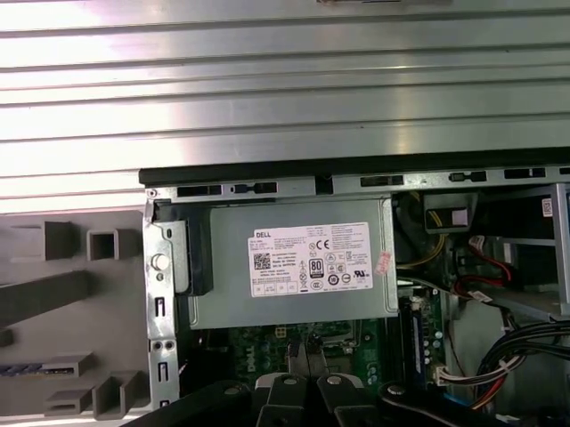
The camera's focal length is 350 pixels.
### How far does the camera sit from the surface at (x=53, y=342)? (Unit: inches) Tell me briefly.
Looking through the camera, the surface at (x=53, y=342) is about 14.5 inches away.

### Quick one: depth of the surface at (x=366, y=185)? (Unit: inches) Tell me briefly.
The distance from the camera to the surface at (x=366, y=185) is 8.5 inches.

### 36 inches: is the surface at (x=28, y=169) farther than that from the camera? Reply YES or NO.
NO

